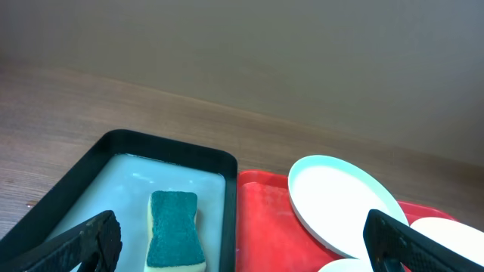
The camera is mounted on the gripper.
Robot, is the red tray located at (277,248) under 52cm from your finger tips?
yes

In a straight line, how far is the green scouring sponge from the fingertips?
16cm

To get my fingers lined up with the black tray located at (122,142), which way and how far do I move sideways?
17cm left

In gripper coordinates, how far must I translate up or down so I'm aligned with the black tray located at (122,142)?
9cm down

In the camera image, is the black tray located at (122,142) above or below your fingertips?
above

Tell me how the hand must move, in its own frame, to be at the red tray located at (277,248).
4cm right, 18cm down, 14cm forward

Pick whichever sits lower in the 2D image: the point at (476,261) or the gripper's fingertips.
the point at (476,261)

